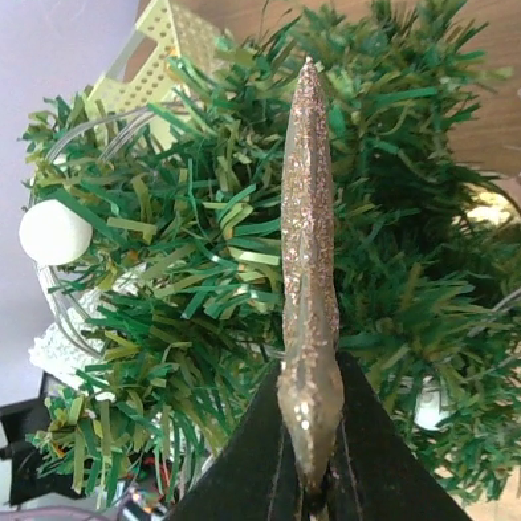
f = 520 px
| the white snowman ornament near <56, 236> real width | 16 mm |
